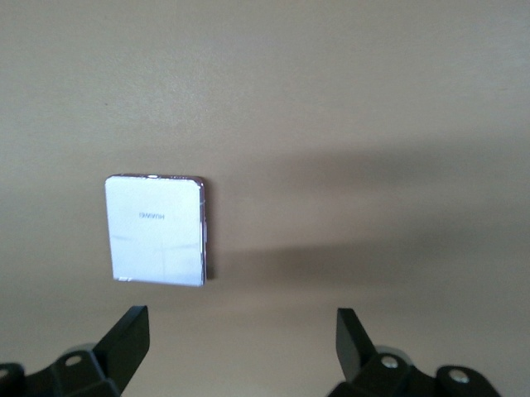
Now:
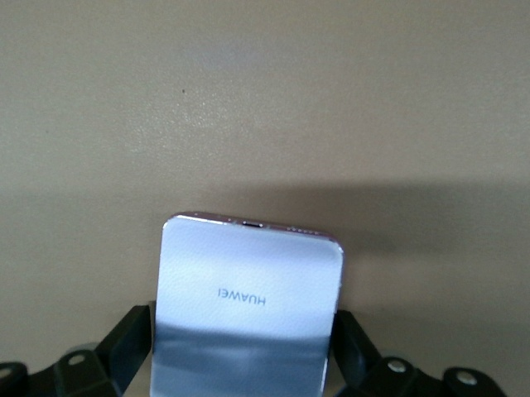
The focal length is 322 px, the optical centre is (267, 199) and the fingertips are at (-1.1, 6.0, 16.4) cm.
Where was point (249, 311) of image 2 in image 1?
[157, 223]
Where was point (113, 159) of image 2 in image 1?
[71, 151]
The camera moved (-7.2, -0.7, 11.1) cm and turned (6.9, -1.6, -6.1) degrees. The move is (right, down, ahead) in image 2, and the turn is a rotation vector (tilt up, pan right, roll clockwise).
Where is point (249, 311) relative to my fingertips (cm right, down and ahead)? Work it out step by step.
Same point in image 1: (157, 223)
Lens distortion: small
Without the rotation = (157, 223) rotated by (-6.9, 1.6, 6.1) degrees = (161, 251)
Disparity in x = 161 - 249 = -88 px
Pixels from centre = 161 - 267 = -106 px
Depth = (focal length × move right - pixels from centre × move ahead) / disparity = (322 × (-7.2) - (-106) × 11.1) / (-88) = (-2318.4 - (-1176.6)) / (-88) = -1141.8 / (-88) = 13.0 cm
Right of the camera = (x - centre x) × depth / focal length = (249 - 267) × 13.0 / 322 = -0.7 cm
Down from the camera = (y - centre y) × depth / focal length = (311 - 199) × 13.0 / 322 = 4.5 cm
From the fingertips = (right, down, depth) - fingertips = (-0.7, 4.5, 13.0) - (-1.1, 6.0, 16.4) = (0.4, -1.5, -3.4) cm
Is that point where the fingertips would close? no
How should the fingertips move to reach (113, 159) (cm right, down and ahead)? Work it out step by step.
Same point in image 1: (71, 151)
Lens distortion: small, but the shift is too small to rely on once the turn is undone
Depth ≈ 14.8 cm
Right of the camera = (x - centre x) × depth / focal length = (113 - 267) × 14.8 / 322 = -7.1 cm
Down from the camera = (y - centre y) × depth / focal length = (159 - 199) × 14.8 / 322 = -1.8 cm
From the fingertips = (right, down, depth) - fingertips = (-7.1, -1.8, 14.8) - (-1.1, 6.0, 16.4) = (-6.0, -7.8, -1.6) cm
Is that point where the fingertips would close? no
